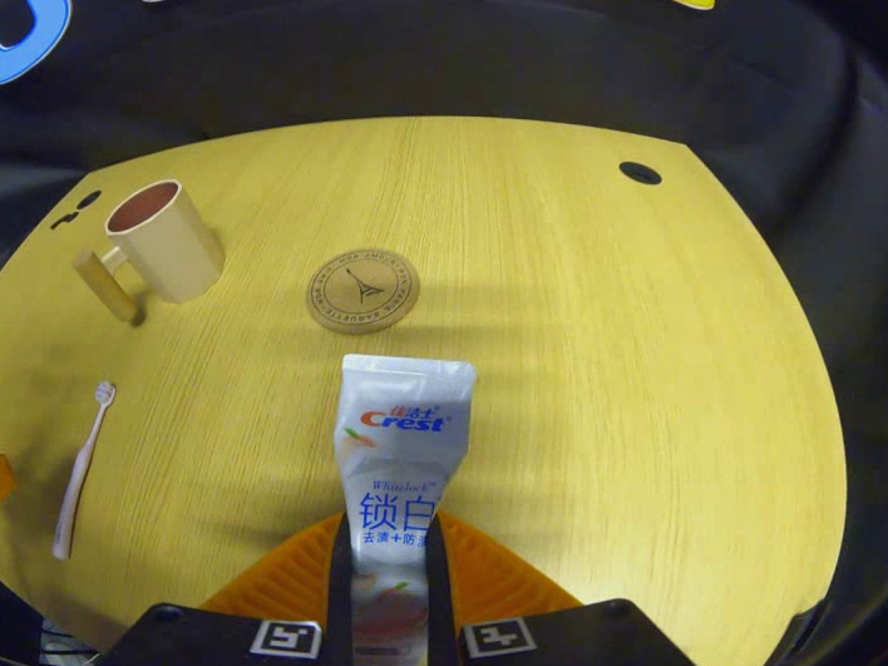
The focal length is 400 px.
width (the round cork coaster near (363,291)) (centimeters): 9.3
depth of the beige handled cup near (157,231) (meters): 0.285
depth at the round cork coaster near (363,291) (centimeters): 32.7
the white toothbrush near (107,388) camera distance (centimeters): 29.7
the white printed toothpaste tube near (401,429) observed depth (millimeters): 128
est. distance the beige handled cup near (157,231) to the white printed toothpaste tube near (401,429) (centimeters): 28.5
